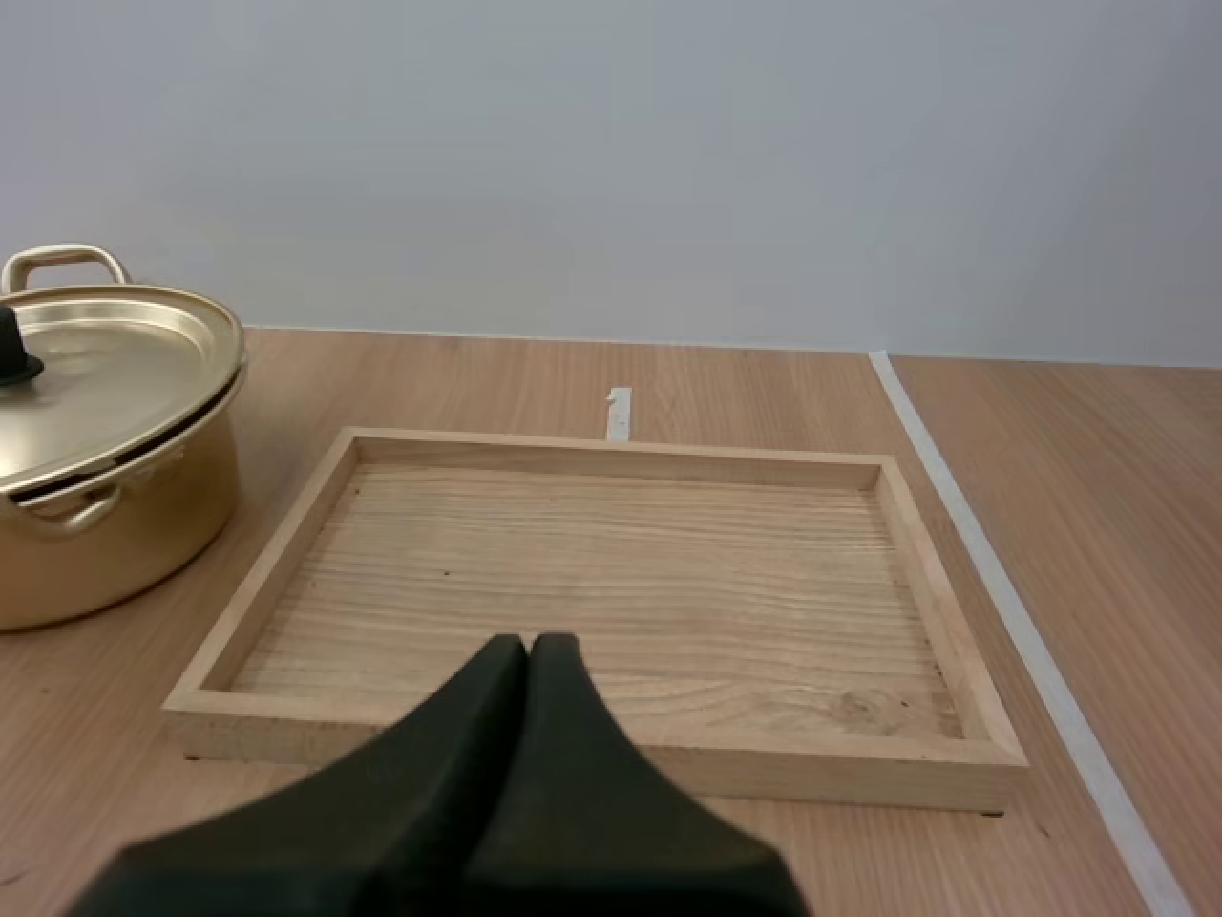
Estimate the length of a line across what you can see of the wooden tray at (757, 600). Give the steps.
Real size ~ 25.8 cm
Opposite edges: (237, 592), (970, 636)
Size in pixels = sqrt((970 - 237)**2 + (636 - 592)**2) = 734 px
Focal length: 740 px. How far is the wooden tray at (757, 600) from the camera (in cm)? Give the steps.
Distance from the camera = focal length * real size / size in pixels = 740 * 25.8 / 734 = 26.0 cm
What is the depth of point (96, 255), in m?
0.353
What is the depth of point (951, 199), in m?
0.420
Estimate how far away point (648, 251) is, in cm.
44.6
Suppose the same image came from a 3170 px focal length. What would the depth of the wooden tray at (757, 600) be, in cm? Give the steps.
Distance from the camera = focal length * real size / size in pixels = 3170 * 25.8 / 734 = 111.4 cm
